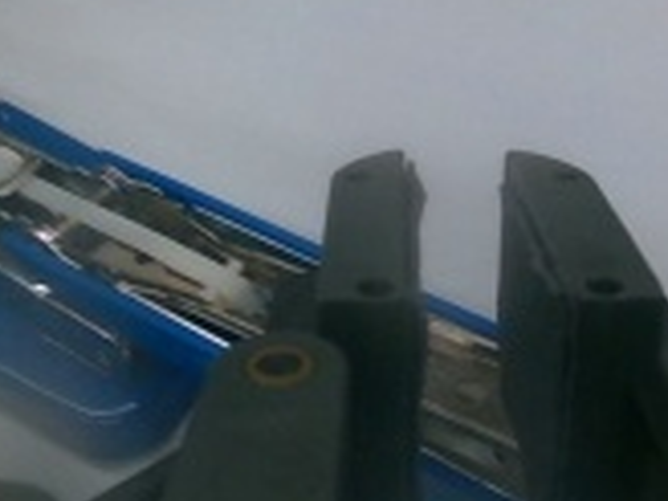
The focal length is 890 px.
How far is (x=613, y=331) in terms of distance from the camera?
73 millimetres

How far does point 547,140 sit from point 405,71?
0.138ft

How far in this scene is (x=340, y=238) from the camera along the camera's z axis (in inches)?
3.37

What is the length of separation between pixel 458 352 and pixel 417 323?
0.089ft

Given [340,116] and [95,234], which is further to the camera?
[340,116]

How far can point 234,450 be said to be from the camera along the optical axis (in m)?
0.063

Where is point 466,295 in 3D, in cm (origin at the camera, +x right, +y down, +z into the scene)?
(2.6, 0.8, 17.3)

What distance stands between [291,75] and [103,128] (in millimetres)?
48

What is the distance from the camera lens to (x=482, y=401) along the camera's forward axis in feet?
0.331

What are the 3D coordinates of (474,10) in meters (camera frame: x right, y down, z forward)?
(0.038, -0.066, 0.235)

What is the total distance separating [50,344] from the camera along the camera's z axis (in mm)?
159

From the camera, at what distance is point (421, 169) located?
7.74 inches

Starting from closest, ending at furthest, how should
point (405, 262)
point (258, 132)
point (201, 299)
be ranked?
1. point (405, 262)
2. point (201, 299)
3. point (258, 132)

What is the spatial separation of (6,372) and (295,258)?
0.058 m

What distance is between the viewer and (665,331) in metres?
0.073

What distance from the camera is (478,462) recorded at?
0.098 m

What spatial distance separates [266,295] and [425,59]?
109 mm

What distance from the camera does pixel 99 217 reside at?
150 millimetres

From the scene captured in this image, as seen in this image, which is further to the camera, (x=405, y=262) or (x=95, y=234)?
(x=95, y=234)

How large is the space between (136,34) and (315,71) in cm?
5.3

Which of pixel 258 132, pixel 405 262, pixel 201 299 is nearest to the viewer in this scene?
pixel 405 262

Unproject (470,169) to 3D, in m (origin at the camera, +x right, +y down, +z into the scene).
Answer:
(0.031, -0.018, 0.195)
